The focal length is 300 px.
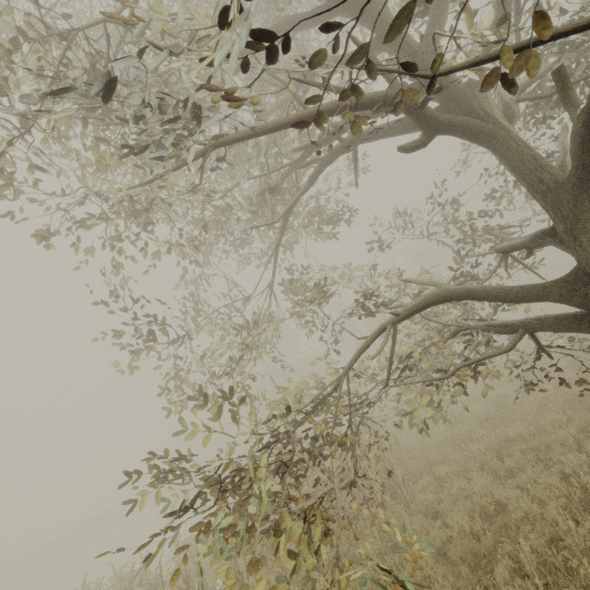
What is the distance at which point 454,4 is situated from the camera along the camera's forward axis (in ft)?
14.2

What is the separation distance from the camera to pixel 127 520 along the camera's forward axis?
3103 cm

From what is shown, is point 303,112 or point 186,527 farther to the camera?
point 186,527

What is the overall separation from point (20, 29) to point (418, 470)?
1224cm

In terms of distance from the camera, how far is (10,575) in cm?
2498

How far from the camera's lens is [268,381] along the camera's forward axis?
29.4m

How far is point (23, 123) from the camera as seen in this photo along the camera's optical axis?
4.20m

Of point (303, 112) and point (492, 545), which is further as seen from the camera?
point (492, 545)

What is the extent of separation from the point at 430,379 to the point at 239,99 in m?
4.19

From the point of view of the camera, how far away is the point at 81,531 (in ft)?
95.2

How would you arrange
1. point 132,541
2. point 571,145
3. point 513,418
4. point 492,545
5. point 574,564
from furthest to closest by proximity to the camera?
point 132,541 → point 513,418 → point 492,545 → point 574,564 → point 571,145

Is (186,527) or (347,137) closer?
(347,137)

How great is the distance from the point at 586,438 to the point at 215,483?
331 inches

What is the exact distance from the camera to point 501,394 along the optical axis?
12352mm

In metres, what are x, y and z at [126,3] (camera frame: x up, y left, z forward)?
(2.11, 1.21, 2.13)

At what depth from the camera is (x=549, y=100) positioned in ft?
17.0

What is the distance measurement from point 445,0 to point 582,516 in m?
8.12

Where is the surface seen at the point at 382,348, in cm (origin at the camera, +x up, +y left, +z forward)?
(-71, -116, 394)

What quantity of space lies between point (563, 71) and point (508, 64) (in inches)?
82.1

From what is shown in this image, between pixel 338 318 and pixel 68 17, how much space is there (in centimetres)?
583

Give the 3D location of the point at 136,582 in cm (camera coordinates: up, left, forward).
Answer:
(-793, 437, 815)

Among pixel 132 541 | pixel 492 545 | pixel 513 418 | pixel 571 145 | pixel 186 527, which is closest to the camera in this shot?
pixel 571 145

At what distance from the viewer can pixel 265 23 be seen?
26.1ft
